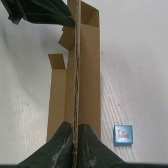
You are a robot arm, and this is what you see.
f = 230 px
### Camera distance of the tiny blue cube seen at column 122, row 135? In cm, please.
34.8

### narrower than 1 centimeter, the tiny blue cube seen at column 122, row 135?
no

